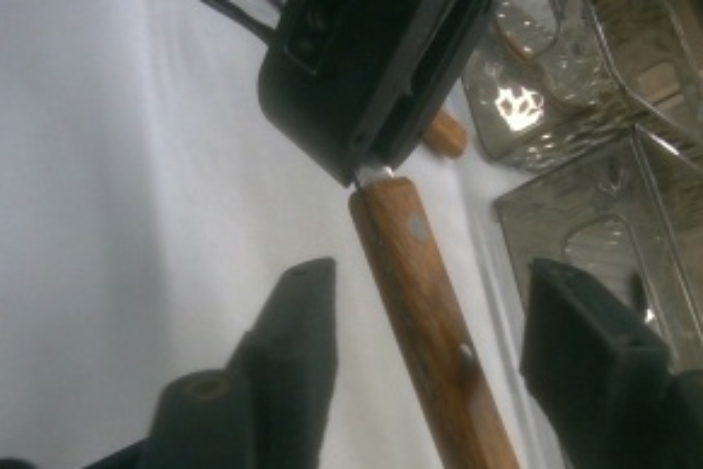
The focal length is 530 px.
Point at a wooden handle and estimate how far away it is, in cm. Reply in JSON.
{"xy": [411, 274], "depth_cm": 9.7}
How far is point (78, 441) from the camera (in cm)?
11.2
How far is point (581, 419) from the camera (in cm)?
7.9
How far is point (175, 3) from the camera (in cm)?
17.0
